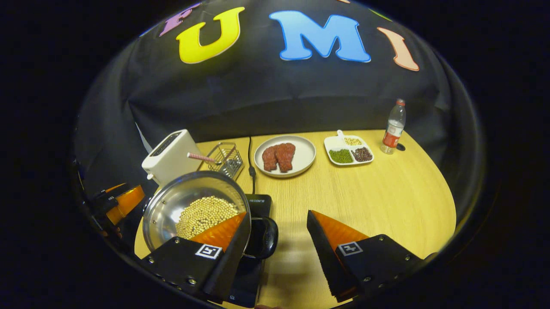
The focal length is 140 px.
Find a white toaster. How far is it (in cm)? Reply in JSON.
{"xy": [166, 163], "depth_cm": 31.3}
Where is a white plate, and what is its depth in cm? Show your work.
Location: (304, 153)
Edge pixels: (254, 156), (315, 156)
Size in the image = 315 − 254 = 61 px
True size ≈ 20.0 cm
Depth = focal length × true size / size in the image = 140 × 20.0 / 61 = 45.9 cm
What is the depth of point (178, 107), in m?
0.476
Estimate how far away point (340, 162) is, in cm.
38.1
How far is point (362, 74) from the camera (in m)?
0.334
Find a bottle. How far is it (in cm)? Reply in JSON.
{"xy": [390, 138], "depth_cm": 33.8}
